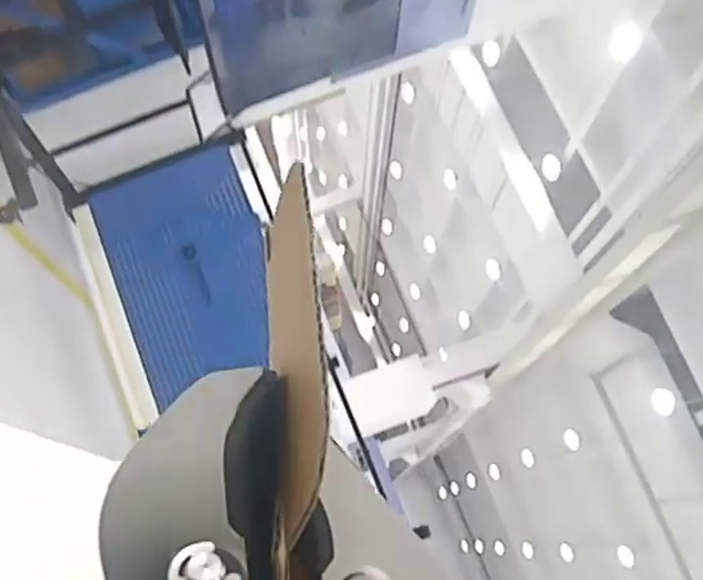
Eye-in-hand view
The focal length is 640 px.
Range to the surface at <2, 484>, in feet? 1.5 ft
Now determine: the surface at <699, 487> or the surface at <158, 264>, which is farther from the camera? the surface at <699, 487>
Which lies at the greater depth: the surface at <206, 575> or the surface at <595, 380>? the surface at <595, 380>
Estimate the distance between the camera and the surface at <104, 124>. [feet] 11.4 ft
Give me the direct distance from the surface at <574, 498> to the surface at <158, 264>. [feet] 17.4 ft
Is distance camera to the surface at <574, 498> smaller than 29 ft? yes
